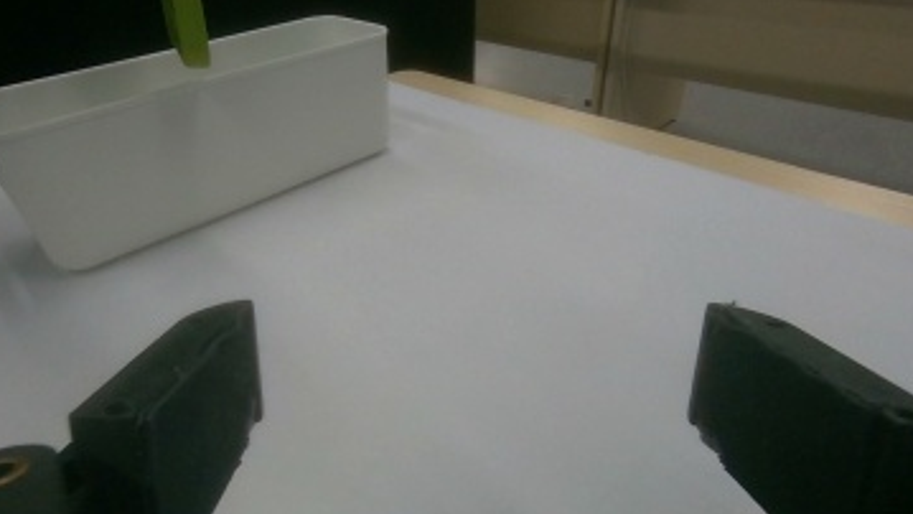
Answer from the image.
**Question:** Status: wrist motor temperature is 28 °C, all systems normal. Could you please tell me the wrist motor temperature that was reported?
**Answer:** 28 °C

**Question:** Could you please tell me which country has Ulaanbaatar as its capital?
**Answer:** Ulaanbaatar is the capital of Mongolia.

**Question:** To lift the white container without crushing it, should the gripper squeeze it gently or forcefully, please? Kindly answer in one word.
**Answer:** Gently

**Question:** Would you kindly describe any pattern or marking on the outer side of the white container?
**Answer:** The outer side of the white container looks plain, with no visible pattern or marking.

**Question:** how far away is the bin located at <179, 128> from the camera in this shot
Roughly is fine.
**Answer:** 338 mm.

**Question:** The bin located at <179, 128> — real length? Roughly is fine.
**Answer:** 257 mm.

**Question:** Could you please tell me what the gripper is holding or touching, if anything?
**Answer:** The gripper's jaws are open and there is nothing between them.

